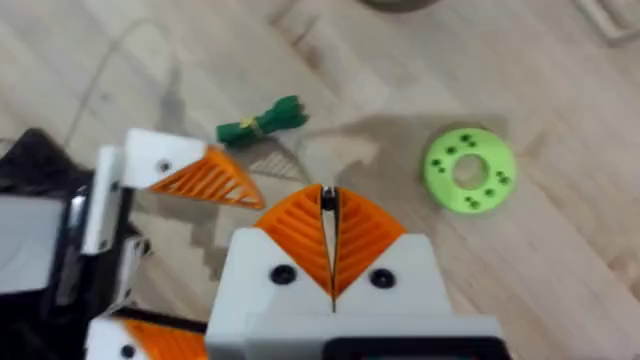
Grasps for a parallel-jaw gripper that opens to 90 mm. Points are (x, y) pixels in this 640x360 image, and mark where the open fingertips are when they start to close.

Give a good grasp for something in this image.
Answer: [[443, 215], [465, 170]]

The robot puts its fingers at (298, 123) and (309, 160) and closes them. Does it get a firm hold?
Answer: No

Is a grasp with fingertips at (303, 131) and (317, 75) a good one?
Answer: No

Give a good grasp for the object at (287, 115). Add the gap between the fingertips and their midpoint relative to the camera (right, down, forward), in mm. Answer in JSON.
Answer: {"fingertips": [[255, 106], [271, 143]], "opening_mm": 44, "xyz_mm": [-67, -54, 403]}

